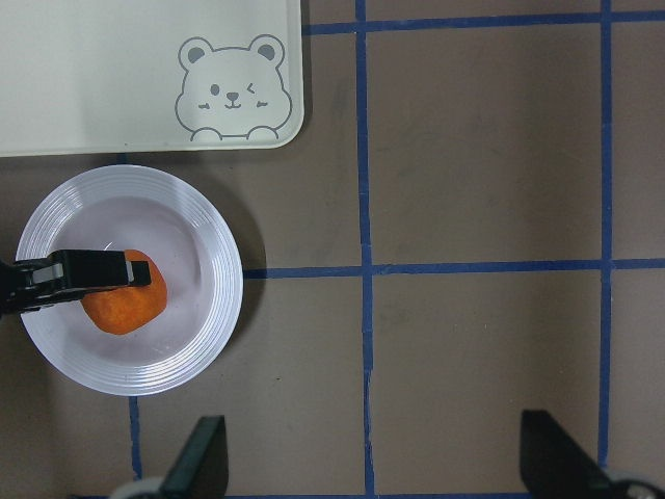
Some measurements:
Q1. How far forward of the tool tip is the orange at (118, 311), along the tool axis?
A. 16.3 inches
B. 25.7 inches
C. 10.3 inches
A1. C

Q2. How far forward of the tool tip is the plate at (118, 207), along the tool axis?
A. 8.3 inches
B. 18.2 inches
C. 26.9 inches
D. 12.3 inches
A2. D

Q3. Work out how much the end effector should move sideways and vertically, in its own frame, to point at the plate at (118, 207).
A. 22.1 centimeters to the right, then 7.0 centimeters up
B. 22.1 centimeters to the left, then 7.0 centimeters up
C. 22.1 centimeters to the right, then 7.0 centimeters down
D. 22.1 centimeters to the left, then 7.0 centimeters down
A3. B

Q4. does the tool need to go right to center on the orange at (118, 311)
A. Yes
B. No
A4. B

